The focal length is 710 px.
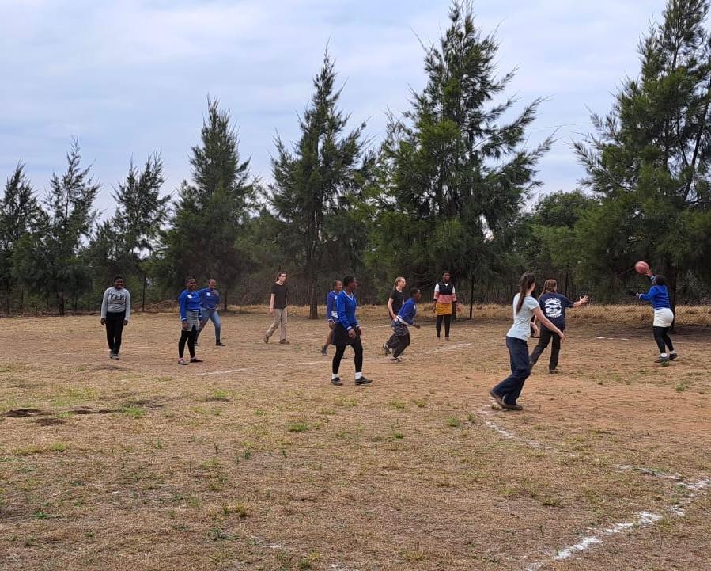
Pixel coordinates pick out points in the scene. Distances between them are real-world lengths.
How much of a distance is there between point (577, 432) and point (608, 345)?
11610 mm

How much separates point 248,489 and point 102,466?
142 centimetres

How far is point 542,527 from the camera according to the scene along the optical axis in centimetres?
470

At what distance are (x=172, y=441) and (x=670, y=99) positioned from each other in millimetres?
20116

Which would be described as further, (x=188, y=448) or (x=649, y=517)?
(x=188, y=448)

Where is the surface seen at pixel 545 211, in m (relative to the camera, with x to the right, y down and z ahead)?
(10.13, -3.93, 37.91)

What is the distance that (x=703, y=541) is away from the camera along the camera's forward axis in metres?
4.50

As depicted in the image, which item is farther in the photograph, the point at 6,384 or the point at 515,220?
the point at 515,220

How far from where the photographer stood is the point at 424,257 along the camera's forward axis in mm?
26953

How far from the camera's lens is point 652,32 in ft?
75.4

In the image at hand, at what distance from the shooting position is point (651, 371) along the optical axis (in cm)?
1315

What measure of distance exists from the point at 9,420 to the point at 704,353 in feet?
47.9

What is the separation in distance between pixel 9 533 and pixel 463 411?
5633mm

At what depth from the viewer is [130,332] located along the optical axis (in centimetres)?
2355

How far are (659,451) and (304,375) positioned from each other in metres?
6.65

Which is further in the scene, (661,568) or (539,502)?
(539,502)

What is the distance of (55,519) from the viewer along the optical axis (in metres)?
4.64

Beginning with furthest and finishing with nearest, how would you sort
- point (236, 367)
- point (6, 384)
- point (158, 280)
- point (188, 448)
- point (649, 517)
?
point (158, 280) → point (236, 367) → point (6, 384) → point (188, 448) → point (649, 517)

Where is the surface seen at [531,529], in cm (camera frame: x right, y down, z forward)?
(115, 159, 465)

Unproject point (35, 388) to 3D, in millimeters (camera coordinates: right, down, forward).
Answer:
(-4664, 1501, 10367)

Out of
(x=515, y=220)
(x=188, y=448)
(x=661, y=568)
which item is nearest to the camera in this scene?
(x=661, y=568)

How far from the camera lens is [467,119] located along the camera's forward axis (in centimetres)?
2909

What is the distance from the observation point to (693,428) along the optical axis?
783 cm
